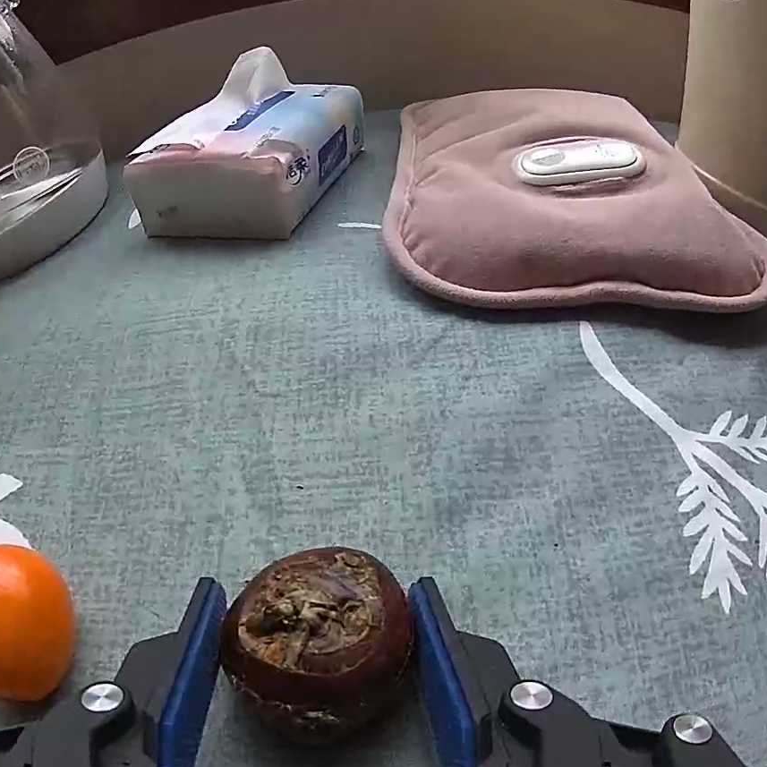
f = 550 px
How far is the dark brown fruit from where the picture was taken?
0.101 meters
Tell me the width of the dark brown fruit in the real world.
0.038 meters
